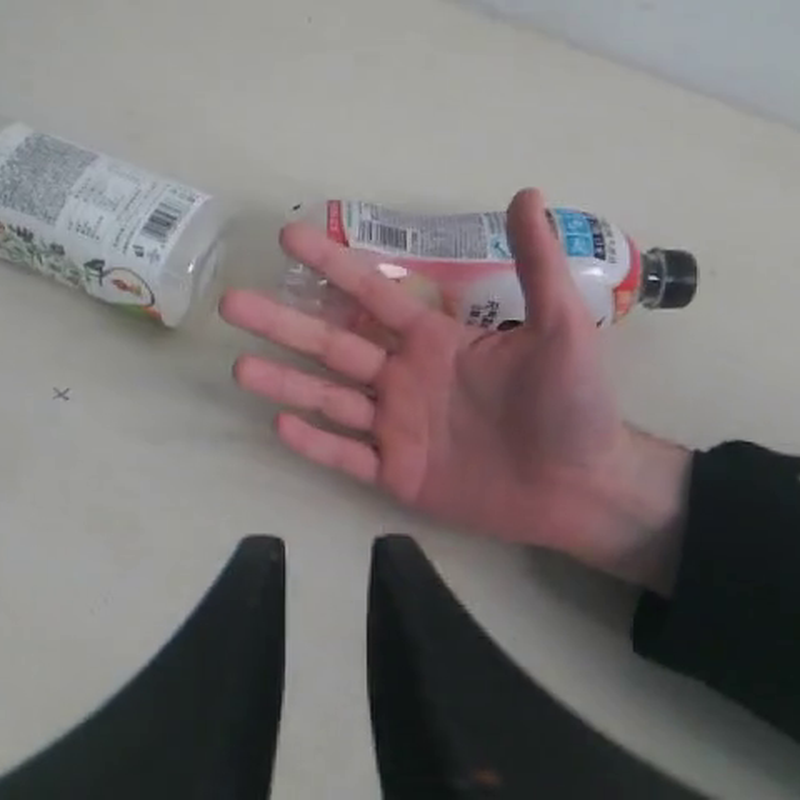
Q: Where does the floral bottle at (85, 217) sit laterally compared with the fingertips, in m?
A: left: 0.109 m
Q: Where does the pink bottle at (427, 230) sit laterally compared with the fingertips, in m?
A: right: 0.055 m
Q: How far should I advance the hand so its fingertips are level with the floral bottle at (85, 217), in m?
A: 0.291 m
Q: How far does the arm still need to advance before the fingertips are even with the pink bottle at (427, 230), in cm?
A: 29.8 cm
